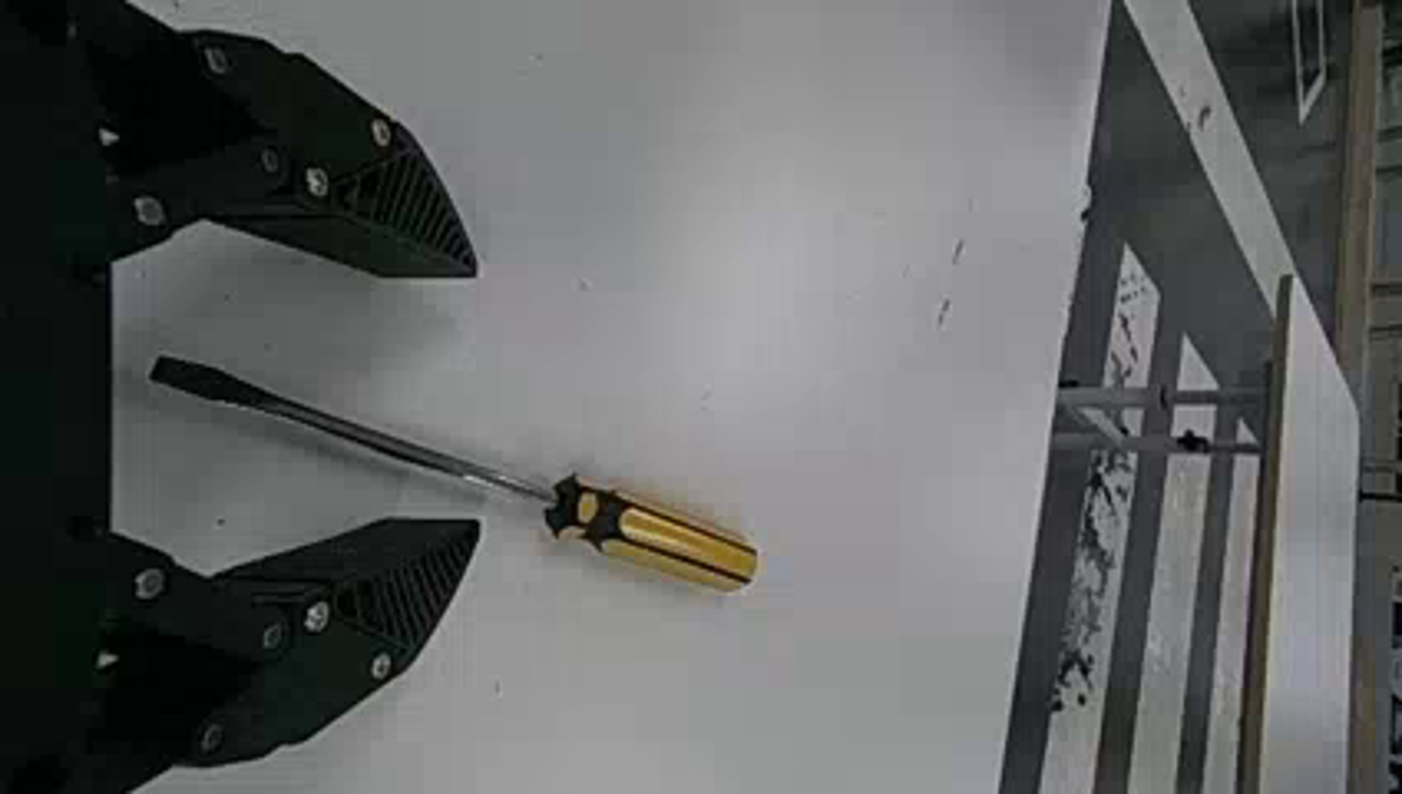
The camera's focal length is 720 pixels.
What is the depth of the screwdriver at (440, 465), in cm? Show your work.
True span ≈ 17.8 cm
Edge pixels: (152, 369), (754, 570)
Apparent span = √((754 − 152)² + (570 − 369)²) = 635 px
Distance from the camera = focal length × true span ÷ apparent span = 720 × 17.8 ÷ 635 = 20.2 cm
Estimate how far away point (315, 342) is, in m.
0.180
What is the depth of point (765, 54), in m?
0.292
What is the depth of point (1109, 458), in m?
2.479
